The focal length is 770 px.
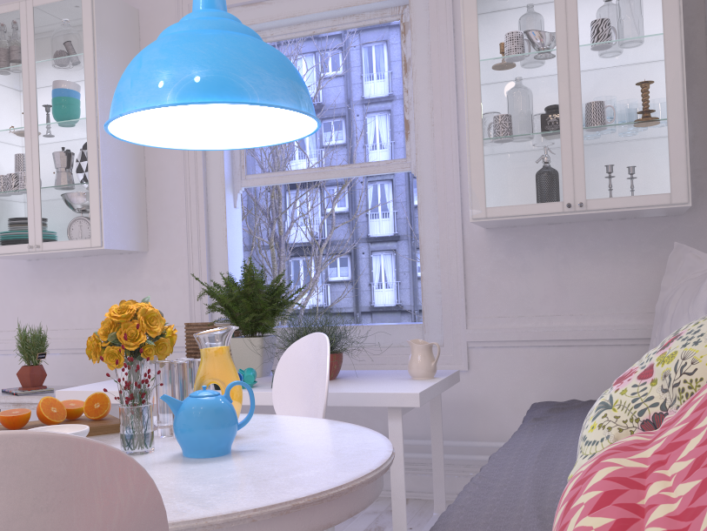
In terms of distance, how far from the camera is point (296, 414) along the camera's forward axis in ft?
8.25

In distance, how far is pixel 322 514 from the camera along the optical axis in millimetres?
1326

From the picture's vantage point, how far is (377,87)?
3.89 metres

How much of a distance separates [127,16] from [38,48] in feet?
1.60

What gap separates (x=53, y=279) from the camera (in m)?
4.31

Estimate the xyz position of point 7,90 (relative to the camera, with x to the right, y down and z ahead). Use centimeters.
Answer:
(-179, -90, 395)

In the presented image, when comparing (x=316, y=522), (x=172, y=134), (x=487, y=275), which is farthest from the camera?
(x=487, y=275)

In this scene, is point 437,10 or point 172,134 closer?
point 172,134

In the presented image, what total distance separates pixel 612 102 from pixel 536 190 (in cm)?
43

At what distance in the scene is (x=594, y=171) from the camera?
3.04 meters

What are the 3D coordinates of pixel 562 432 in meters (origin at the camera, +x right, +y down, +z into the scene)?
(0.68, 0.55, 2.54)

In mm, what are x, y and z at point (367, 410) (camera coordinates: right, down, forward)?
(67, 700, 3717)

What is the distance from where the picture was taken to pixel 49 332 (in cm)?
431

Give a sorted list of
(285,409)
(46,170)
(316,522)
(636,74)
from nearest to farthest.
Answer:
(316,522), (285,409), (636,74), (46,170)

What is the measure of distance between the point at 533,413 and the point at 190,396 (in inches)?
66.3

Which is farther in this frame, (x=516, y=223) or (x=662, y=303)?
(x=516, y=223)

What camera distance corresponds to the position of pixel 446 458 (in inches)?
139

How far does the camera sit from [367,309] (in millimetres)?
7225

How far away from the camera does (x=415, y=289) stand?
7083 mm

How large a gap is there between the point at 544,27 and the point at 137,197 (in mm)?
2196

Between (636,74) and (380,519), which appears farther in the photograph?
(380,519)

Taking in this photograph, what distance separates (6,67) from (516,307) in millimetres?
2845

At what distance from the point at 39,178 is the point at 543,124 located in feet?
8.11
